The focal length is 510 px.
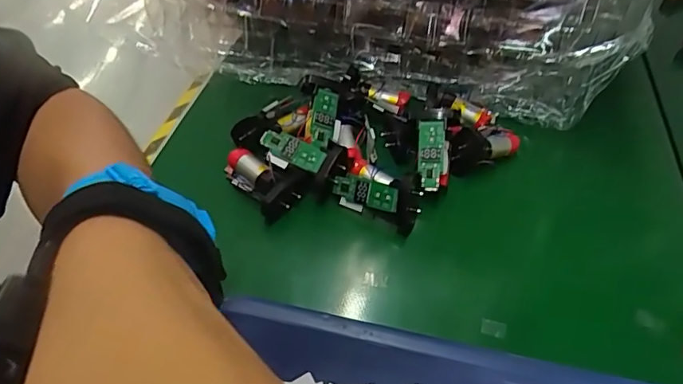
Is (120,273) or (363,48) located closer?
(120,273)

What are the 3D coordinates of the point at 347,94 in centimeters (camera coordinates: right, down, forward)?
(0.4, -6.5, 34.2)

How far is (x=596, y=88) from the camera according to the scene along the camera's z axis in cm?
33.4

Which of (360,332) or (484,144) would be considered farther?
(484,144)

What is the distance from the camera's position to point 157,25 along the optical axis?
387 mm

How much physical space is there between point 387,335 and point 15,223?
0.255 meters

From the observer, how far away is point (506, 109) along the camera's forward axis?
0.361 metres

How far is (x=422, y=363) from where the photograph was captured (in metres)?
0.215

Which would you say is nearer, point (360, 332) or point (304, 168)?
point (360, 332)

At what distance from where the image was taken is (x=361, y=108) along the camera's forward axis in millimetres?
347

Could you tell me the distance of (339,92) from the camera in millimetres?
339

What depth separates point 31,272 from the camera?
16.9 centimetres

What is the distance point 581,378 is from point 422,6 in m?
0.228

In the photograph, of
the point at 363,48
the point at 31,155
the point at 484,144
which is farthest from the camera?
the point at 363,48

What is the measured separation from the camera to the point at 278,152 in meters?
0.311

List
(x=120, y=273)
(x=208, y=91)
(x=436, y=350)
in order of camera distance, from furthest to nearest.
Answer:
(x=208, y=91) > (x=436, y=350) > (x=120, y=273)

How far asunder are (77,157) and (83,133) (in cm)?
1.5

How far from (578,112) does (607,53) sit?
4.5 centimetres

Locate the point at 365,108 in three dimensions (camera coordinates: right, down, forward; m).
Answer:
(0.016, -0.057, 0.348)

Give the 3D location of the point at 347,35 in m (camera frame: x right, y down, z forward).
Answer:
(0.004, -0.108, 0.351)

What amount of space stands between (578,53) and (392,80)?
127 millimetres

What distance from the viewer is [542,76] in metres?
0.337

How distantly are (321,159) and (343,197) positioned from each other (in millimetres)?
26
